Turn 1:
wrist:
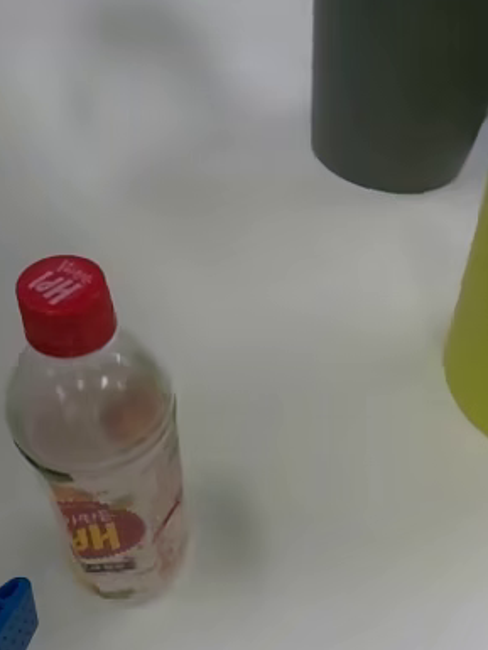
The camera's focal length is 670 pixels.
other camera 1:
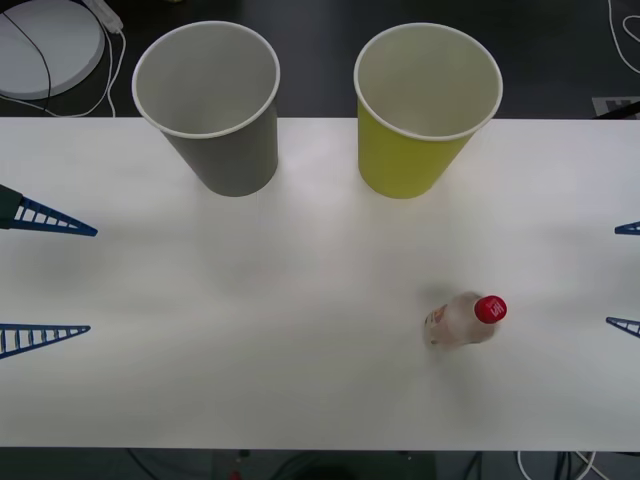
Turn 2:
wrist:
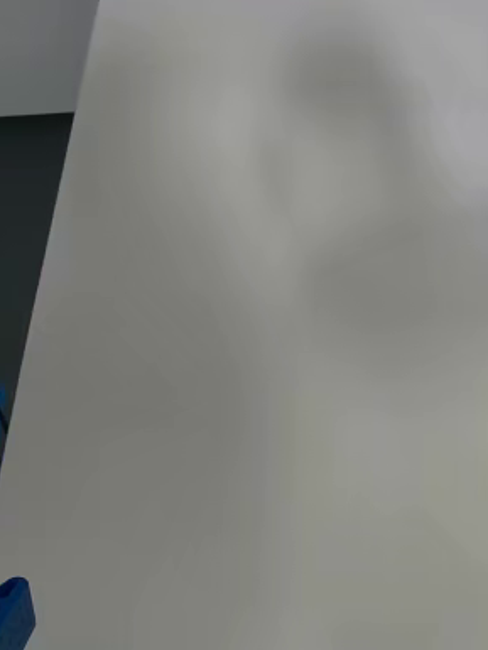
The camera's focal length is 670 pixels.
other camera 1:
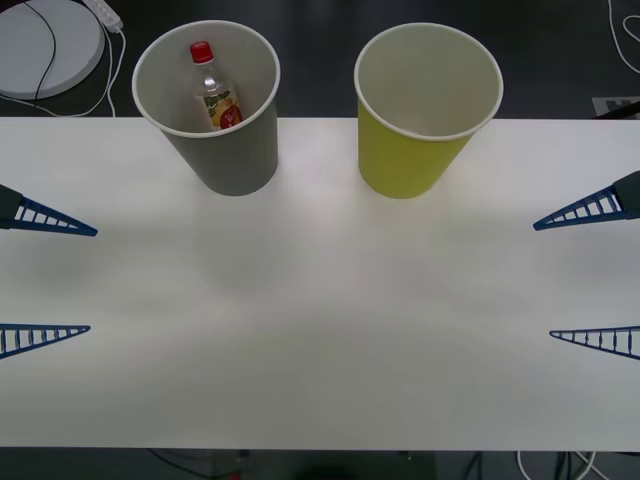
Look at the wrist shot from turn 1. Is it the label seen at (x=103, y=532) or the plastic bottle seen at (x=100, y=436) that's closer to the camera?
Pretty sure it's the plastic bottle.
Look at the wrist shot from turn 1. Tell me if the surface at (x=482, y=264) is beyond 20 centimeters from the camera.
Yes
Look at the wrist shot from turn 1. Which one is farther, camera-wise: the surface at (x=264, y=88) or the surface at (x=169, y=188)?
The surface at (x=264, y=88) is the more distant one.
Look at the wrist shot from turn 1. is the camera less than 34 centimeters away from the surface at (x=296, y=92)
No
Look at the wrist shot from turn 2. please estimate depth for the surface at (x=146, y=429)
The depth is 49.5 centimeters.
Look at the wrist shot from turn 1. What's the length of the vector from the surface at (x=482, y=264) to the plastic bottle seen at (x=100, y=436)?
~25.7 centimeters
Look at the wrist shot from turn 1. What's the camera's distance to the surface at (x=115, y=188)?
Somewhere near 62.3 centimeters.
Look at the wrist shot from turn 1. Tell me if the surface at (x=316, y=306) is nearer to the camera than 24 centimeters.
No
